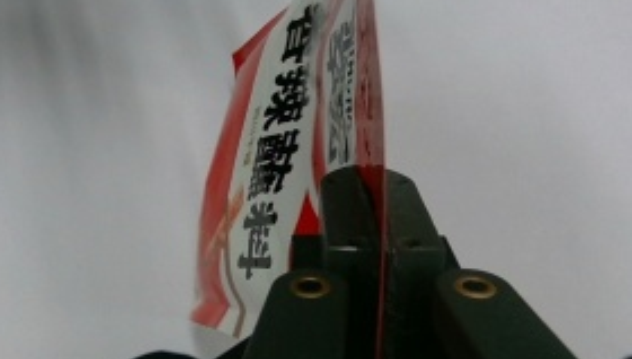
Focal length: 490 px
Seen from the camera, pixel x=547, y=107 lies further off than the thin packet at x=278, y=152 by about 143 mm.
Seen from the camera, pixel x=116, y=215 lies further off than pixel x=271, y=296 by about 206 mm.
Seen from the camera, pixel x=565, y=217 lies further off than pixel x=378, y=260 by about 208 mm.
